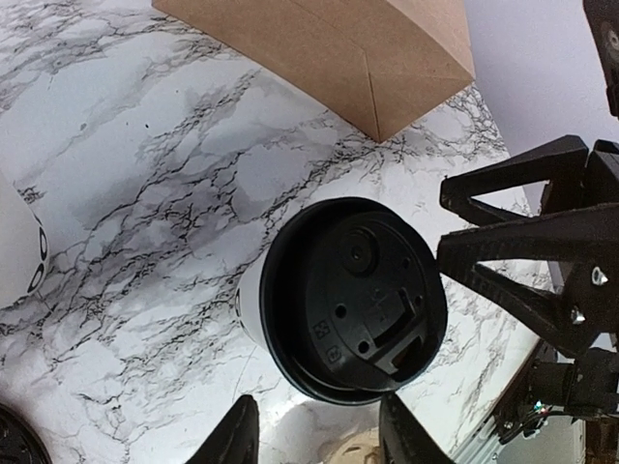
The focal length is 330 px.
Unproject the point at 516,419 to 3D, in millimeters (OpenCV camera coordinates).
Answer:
(269, 241, 334)

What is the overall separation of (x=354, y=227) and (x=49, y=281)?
19.1 cm

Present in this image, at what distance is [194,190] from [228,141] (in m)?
0.05

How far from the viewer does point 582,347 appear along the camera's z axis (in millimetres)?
96

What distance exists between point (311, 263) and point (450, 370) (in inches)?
10.43

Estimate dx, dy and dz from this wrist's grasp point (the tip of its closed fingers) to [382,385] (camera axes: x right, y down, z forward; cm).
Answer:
(2.5, 0.3, 2.2)

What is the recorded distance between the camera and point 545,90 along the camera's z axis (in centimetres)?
39.8

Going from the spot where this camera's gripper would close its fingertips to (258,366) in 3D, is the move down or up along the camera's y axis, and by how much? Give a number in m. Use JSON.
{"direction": "down", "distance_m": 0.037}

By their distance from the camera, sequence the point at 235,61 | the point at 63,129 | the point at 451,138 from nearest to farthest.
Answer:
the point at 63,129 < the point at 235,61 < the point at 451,138

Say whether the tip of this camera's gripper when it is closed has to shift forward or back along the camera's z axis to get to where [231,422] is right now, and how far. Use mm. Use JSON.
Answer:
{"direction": "back", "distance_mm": 19}

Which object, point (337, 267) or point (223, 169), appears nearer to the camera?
point (337, 267)

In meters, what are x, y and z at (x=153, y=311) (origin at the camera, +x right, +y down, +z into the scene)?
(-0.105, 0.047, 0.190)

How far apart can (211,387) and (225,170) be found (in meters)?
0.15

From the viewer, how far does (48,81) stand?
0.17 m

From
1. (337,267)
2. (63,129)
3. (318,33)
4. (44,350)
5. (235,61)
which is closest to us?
(337,267)

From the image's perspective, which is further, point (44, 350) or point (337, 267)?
point (44, 350)

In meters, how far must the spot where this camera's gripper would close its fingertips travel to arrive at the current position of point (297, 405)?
0.15

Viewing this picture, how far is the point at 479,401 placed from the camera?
314 millimetres

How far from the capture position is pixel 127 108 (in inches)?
7.91

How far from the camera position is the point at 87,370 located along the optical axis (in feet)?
0.53

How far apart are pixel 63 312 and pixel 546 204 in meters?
0.28

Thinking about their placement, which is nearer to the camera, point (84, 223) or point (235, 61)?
point (84, 223)

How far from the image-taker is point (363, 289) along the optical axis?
0.12m

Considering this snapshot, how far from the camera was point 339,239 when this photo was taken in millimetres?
120

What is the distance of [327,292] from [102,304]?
0.506 feet

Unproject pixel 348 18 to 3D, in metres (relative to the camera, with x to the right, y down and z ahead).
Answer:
(0.024, -0.157, 0.198)

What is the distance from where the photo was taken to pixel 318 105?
280mm
